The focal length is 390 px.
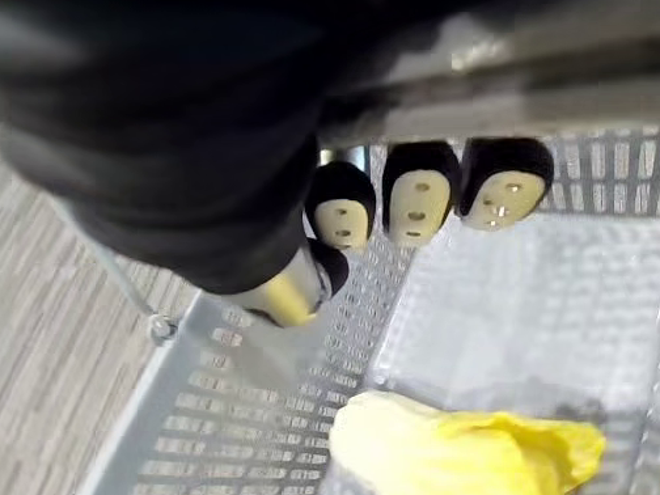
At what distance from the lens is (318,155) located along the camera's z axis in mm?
74

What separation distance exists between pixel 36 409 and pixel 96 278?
317mm

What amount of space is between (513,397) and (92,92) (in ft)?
1.037

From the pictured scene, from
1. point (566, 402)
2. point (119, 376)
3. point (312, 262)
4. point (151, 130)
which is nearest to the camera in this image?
point (151, 130)

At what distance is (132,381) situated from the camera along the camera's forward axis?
0.785 m

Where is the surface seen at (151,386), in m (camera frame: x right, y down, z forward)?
(-0.087, 0.068, 0.193)

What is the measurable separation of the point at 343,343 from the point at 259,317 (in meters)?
0.221

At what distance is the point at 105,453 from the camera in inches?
7.29

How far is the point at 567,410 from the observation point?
264mm

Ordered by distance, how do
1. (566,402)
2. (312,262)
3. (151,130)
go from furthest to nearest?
(566,402)
(312,262)
(151,130)

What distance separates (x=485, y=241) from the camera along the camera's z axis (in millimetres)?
337

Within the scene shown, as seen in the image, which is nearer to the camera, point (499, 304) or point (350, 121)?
point (350, 121)

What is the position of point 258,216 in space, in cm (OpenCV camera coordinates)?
(-1.2, -0.5, 6.6)

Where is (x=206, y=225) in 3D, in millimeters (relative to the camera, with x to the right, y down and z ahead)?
(-19, -3, 63)

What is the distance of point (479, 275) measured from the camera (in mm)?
329

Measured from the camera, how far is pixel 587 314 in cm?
27.9

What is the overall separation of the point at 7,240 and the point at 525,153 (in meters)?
1.650

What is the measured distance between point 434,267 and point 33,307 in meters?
1.137

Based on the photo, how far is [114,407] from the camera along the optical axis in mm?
771

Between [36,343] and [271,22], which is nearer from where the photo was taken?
[271,22]

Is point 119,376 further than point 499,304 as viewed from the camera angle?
Yes

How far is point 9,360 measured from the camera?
98.4 centimetres

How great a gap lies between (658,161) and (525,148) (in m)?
0.223
